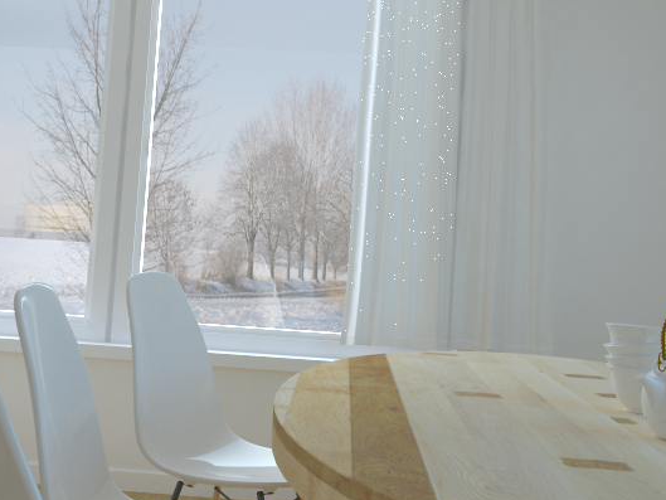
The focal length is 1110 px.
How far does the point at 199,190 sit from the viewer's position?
14.7 ft

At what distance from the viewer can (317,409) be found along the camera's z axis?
192cm

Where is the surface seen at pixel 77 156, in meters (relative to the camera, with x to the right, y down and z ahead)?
(-1.04, -0.38, 4.49)

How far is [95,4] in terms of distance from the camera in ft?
14.7

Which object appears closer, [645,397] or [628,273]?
[645,397]

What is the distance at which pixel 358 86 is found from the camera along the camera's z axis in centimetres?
447

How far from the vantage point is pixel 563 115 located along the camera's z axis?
437 centimetres

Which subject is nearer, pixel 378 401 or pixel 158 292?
pixel 378 401

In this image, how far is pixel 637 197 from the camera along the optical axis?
437cm

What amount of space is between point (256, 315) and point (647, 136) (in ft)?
5.52

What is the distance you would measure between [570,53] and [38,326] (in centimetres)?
293

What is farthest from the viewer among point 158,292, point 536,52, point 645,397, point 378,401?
point 536,52

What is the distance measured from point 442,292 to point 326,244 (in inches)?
20.4

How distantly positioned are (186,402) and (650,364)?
4.01 feet

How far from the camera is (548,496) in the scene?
138 cm

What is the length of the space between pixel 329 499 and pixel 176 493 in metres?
1.26

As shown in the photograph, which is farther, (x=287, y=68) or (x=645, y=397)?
(x=287, y=68)

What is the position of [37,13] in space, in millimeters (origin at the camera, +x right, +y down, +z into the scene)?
(-1225, -972, 4481)

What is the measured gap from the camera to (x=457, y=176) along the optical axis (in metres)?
4.33

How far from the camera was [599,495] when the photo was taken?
1410mm

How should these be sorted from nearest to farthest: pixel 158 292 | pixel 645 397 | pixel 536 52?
pixel 645 397 < pixel 158 292 < pixel 536 52

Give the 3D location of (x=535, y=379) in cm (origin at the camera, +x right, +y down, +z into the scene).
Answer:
(45, 28, 257)

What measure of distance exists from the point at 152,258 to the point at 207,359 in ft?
5.27
